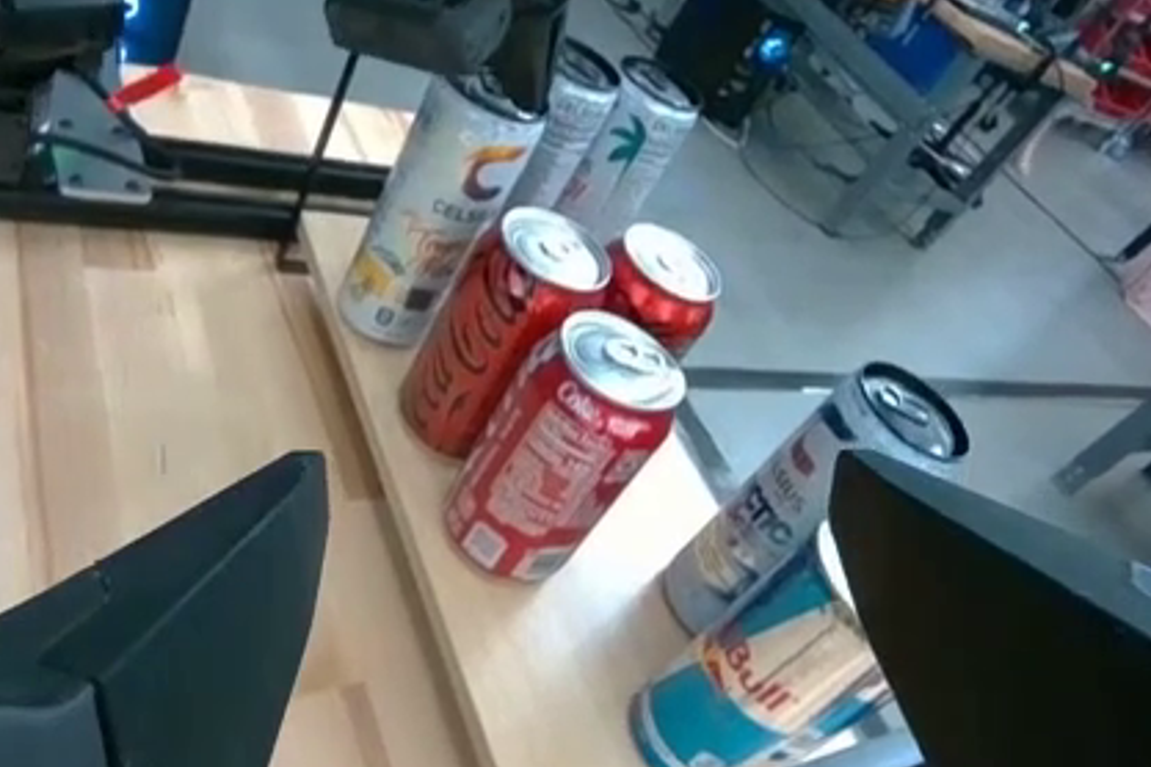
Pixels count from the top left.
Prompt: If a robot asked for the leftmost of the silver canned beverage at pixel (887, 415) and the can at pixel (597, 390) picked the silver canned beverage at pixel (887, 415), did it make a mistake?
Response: yes

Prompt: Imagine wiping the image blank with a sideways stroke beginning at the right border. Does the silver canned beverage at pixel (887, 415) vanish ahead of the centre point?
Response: yes

